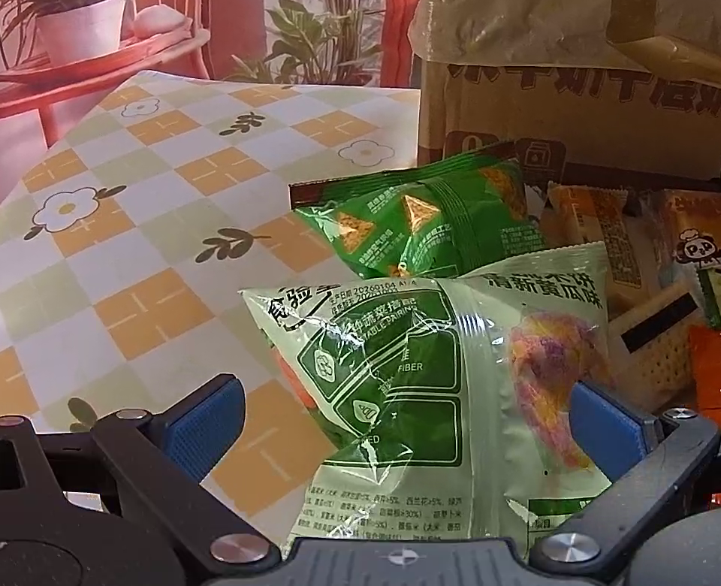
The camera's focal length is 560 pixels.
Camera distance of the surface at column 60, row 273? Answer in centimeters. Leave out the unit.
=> 32.0
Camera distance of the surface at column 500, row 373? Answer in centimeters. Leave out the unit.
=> 15.5
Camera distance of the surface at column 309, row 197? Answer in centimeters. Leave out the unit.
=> 27.4
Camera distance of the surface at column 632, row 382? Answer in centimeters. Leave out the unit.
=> 22.6
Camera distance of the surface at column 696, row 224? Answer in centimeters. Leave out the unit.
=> 28.8
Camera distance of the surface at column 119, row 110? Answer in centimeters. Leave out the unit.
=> 50.2
